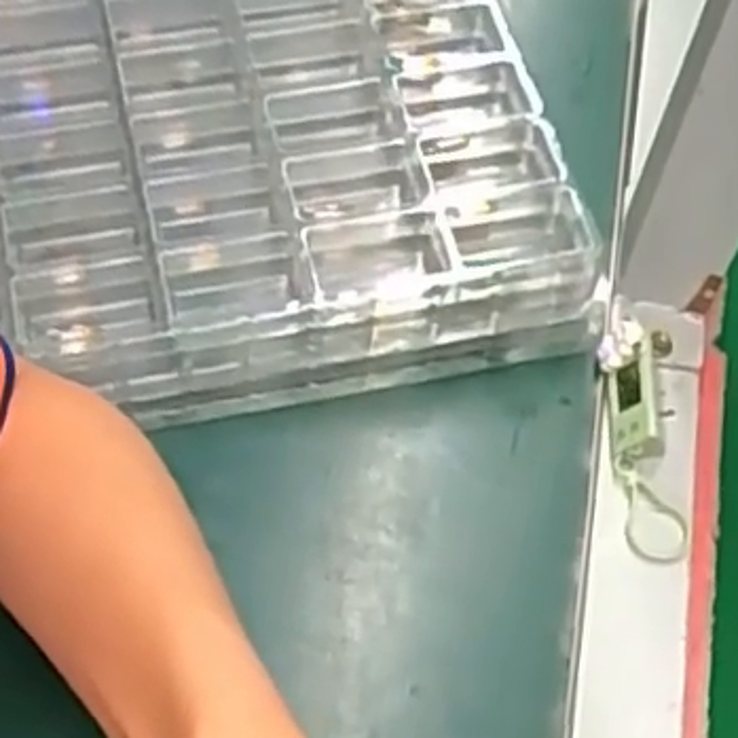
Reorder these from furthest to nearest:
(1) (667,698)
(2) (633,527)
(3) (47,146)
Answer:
1. (3) (47,146)
2. (2) (633,527)
3. (1) (667,698)

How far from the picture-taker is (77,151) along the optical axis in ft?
1.70

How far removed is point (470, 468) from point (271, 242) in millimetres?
121

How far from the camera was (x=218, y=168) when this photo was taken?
52.3 centimetres

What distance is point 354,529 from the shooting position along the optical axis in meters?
0.46

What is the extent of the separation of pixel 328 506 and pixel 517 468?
79mm

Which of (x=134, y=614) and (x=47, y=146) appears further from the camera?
(x=47, y=146)

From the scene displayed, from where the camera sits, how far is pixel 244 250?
19.18 inches

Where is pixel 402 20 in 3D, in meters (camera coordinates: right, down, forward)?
(0.015, -0.160, 0.565)

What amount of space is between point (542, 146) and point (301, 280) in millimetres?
124

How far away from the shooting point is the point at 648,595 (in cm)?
44.8

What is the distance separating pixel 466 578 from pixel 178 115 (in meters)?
0.24

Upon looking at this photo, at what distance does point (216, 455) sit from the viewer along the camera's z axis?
480 millimetres

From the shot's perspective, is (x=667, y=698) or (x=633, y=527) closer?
(x=667, y=698)

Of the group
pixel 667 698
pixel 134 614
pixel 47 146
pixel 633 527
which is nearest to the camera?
pixel 134 614

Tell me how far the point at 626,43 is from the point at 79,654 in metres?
0.43

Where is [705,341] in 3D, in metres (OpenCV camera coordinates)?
(0.146, -0.012, 0.526)

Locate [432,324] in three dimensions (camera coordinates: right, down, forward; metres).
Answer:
(0.025, -0.017, 0.481)

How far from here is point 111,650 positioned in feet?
0.98

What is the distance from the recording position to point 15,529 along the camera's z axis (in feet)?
1.16

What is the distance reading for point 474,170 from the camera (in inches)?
21.12

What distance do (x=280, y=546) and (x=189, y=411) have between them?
7.0 centimetres

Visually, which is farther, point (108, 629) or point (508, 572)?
point (508, 572)
